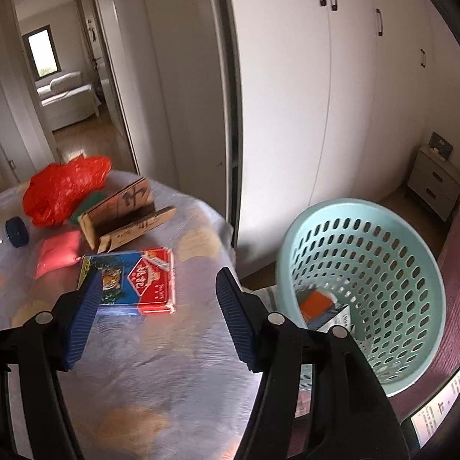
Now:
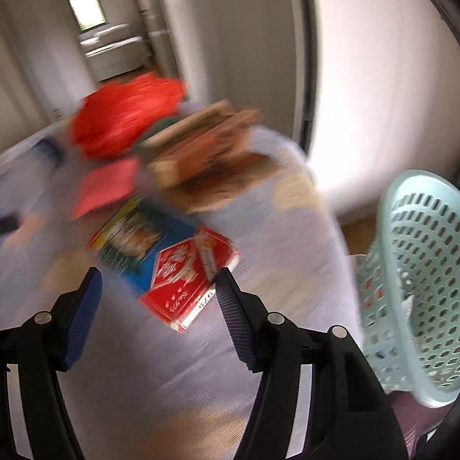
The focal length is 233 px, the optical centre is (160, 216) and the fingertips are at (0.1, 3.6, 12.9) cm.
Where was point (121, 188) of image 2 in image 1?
[69, 253]
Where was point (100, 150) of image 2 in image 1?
[47, 222]
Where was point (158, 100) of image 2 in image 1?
[89, 177]
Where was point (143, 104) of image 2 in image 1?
[78, 182]
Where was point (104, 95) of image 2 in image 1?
[47, 175]
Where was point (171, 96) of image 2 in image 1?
[100, 173]
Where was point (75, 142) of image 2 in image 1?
[26, 215]
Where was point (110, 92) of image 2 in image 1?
[52, 172]
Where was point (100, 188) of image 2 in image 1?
[50, 254]
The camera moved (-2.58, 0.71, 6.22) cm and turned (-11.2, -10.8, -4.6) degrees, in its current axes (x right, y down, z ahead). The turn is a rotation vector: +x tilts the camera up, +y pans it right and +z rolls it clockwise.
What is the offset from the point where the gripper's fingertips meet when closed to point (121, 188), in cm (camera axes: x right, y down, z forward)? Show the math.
In image 1: (69, 253)
Lens distortion: too large to triangulate
Estimated depth ≈ 17.7 cm
Right of the camera = (x - centre x) × depth / focal length = (121 - 160) × 17.7 / 233 = -3.0 cm
Down from the camera = (y - centre y) × depth / focal length = (188 - 216) × 17.7 / 233 = -2.1 cm
Offset = (right, down, depth) - fingertips = (-3.0, -2.1, 17.7) - (0.1, 3.6, 12.9) = (-3.1, -5.7, 4.8) cm
Between the fingers? no
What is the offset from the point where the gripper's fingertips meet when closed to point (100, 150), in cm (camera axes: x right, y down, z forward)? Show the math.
In image 1: (47, 222)
Lens distortion: too large to triangulate
Estimated depth ≈ 22.0 cm
Right of the camera ≈ -6.0 cm
Down from the camera ≈ -6.5 cm
Offset = (right, down, depth) - fingertips = (-6.0, -6.5, 22.0) - (0.1, 3.6, 12.9) = (-6.1, -10.1, 9.1) cm
Between the fingers? no
